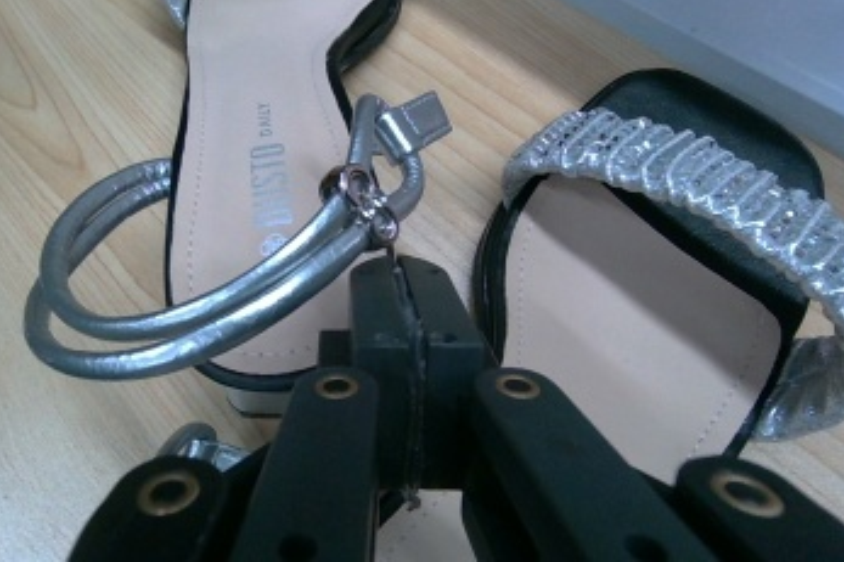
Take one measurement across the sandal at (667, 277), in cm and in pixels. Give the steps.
True span ≈ 9.6 cm
Edge pixels: (572, 115), (760, 436)
Span in pixels = √((760 - 572)² + (436 - 115)²) = 372 px
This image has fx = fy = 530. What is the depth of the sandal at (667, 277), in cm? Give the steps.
Depth = focal length · true span / span in pixels = 530 · 9.6 / 372 = 13.7 cm
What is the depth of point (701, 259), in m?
0.15
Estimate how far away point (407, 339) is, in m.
0.08
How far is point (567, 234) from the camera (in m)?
0.15
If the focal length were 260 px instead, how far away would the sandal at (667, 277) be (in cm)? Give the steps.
Depth = focal length · true span / span in pixels = 260 · 9.6 / 372 = 6.7 cm
